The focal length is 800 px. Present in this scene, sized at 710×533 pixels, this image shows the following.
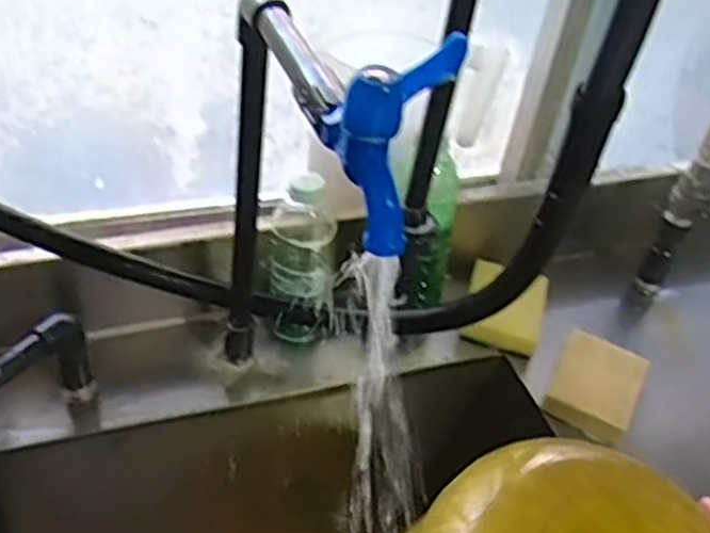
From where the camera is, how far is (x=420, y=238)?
28.05 inches

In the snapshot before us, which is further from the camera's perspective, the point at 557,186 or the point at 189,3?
the point at 189,3

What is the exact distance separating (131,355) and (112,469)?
0.225m

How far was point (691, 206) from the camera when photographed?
0.821 meters

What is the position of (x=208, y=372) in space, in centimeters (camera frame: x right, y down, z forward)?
(-14.4, 10.5, 77.9)

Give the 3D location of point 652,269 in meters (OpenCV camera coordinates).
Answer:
(0.319, 0.003, 0.888)

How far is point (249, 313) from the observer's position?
0.734 m

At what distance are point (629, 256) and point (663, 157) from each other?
155 mm

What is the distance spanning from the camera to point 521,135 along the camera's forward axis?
37.39 inches

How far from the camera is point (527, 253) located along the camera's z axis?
1.770 ft

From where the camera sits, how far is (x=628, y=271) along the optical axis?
967mm

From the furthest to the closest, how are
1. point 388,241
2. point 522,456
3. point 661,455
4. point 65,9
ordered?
1. point 661,455
2. point 65,9
3. point 522,456
4. point 388,241

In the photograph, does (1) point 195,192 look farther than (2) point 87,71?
Yes

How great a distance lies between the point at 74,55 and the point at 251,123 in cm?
24.9

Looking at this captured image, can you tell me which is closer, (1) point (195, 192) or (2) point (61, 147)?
(2) point (61, 147)

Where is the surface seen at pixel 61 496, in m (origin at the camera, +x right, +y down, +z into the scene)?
(-0.344, 0.269, 0.910)

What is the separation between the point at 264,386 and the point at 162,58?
332 mm

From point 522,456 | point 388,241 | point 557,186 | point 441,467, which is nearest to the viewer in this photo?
point 388,241

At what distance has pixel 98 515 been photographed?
0.926m

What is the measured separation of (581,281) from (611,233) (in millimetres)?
78

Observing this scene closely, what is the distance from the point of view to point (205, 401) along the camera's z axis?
0.786 metres

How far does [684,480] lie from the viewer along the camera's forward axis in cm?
77.2

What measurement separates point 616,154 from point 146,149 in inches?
23.06
